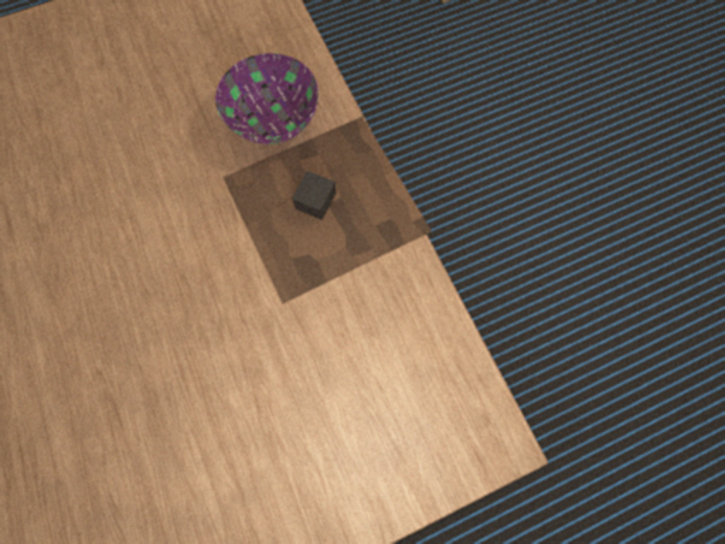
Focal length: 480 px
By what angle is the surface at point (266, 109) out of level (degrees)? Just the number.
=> 0
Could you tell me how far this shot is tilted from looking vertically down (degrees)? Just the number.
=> 18
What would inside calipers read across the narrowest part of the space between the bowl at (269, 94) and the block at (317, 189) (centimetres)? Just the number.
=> 7.2
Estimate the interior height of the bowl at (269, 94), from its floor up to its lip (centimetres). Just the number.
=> 7.4
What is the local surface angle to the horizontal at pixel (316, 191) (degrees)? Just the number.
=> 0
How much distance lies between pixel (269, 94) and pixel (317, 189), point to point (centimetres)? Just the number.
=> 27.1
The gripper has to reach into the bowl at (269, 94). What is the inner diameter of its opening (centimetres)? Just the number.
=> 19.7
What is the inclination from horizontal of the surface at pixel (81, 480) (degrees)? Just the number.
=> 0
